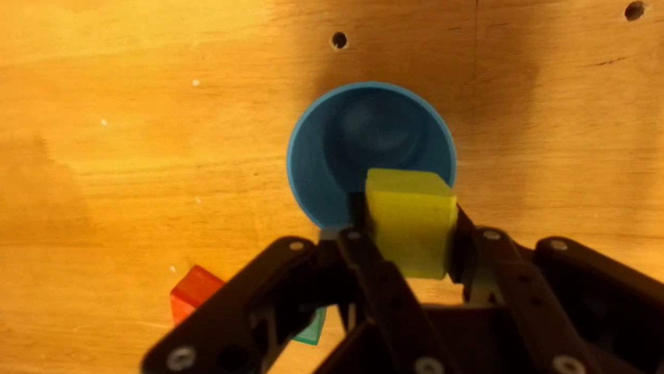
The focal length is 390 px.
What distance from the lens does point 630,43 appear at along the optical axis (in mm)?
205

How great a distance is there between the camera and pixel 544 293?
0.093m

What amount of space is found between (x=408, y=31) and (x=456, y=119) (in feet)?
0.195

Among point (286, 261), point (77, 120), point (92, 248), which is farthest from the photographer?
point (92, 248)

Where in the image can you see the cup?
[315, 161]

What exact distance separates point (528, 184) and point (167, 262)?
0.278 metres

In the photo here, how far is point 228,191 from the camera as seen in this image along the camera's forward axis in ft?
0.937

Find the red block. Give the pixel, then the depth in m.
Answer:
(194,293), 0.297 m

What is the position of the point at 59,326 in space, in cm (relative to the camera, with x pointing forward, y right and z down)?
(37.5, -26.3, 13.5)

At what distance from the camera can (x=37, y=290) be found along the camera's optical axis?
0.364 meters

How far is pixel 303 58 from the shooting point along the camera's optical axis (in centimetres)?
24.2

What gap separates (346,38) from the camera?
23.3 cm

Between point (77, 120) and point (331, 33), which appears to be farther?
point (77, 120)

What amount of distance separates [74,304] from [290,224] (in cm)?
23.6

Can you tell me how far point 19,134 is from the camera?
0.307 m

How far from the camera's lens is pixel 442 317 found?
9.2cm

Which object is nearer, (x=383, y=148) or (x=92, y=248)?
(x=383, y=148)

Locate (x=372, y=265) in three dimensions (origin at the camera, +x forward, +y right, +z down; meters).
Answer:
(0.103, 0.011, 0.021)

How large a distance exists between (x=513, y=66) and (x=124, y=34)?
0.248 meters
